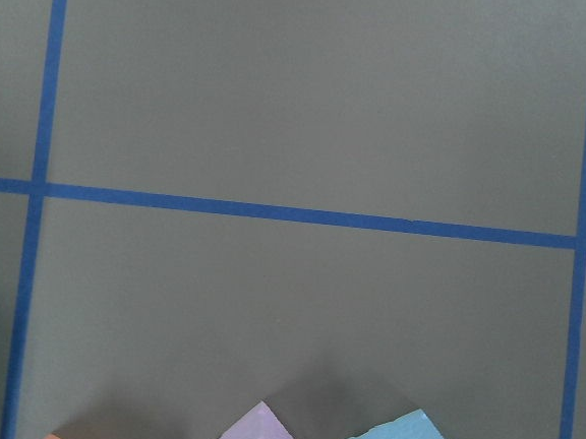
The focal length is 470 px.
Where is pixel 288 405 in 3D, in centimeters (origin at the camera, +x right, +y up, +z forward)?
(-0.3, -13.4, 34.1)

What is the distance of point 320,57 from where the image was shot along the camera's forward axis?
13.49 inches

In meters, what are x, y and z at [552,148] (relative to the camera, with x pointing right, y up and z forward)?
(0.196, 0.053, 0.354)

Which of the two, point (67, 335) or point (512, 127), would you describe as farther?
point (512, 127)

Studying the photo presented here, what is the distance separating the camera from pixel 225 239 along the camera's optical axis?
0.338 metres

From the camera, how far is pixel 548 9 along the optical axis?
1.160 ft

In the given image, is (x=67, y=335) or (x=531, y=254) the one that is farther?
(x=531, y=254)

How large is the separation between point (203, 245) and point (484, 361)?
22.3cm

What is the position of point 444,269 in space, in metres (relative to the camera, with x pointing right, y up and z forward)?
(0.112, -0.037, 0.349)

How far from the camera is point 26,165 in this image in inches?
12.94

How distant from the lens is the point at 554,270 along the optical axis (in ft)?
1.162

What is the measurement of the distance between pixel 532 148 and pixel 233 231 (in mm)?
231

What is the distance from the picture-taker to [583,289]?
355 mm

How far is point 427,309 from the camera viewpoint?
1.141ft

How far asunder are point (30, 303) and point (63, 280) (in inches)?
1.07

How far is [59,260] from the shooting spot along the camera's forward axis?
1.084ft

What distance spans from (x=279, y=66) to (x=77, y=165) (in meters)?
0.159

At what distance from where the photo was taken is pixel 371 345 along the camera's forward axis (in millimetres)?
345

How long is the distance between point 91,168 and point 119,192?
2.6cm

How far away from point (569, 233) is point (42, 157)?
1.273ft
